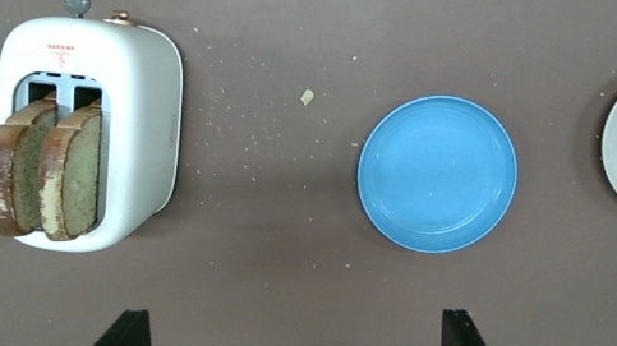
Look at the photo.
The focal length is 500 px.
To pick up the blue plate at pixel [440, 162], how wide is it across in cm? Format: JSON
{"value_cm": 19.7}

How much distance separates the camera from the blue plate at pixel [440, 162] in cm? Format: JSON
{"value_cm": 62.6}

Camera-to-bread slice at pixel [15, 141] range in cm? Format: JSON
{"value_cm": 39.2}

